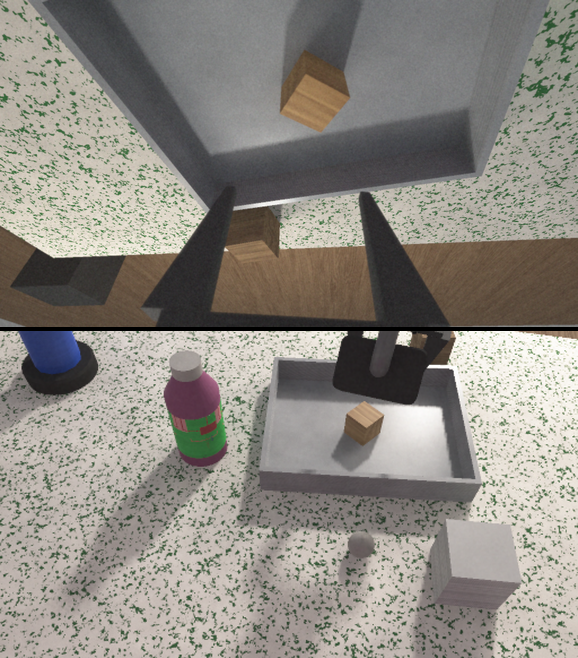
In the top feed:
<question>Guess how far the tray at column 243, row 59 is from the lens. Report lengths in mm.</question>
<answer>Its depth is about 175mm.</answer>
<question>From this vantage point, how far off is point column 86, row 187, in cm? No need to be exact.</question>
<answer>I'd say 28cm.</answer>
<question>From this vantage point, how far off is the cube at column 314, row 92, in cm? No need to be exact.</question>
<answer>Approximately 16cm.</answer>
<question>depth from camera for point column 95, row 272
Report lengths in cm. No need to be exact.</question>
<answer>Approximately 186cm.</answer>
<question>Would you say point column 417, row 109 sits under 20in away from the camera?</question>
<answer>Yes.</answer>
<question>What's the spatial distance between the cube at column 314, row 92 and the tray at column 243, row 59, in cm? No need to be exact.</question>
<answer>Looks like 5cm.</answer>
